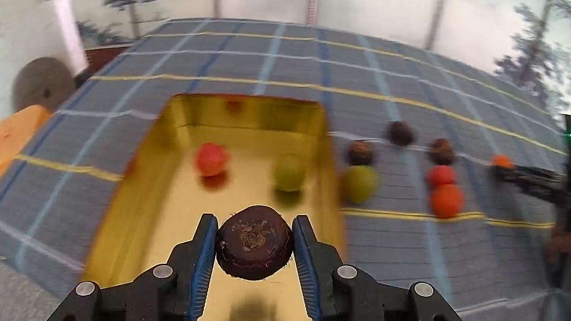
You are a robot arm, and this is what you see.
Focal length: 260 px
> Cropping away the lower part of the picture bit by bit, which of the dark brown round fruit at (x=254, y=242) or the green fruit at (x=289, y=172) is the last to remain?
the green fruit
> Turning the photo upside down by flipping it top to bottom, on which side would the gold box at (x=133, y=189) appear, left or right?
left
> If a function returns true when its first argument is farther from the camera, does `check(the red fruit at (x=212, y=160), the dark brown round fruit at (x=254, y=242))` return true?
yes
